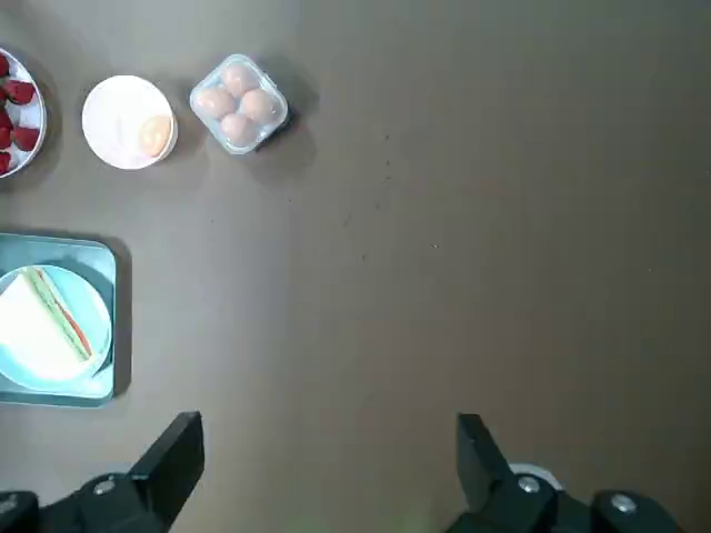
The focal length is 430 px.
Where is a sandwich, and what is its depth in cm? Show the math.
Pixel: (40, 333)
Opposite edges: (9, 284), (67, 379)
Span in the image = sqrt((67 - 9)^2 + (379 - 284)^2) = 111 px
Real span ≈ 15.8 cm
Distance = focal length * real span / span in the image = 430 * 15.8 / 111 = 61.2 cm
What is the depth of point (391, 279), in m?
0.63
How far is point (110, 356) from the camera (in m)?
0.63
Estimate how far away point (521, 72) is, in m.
0.59
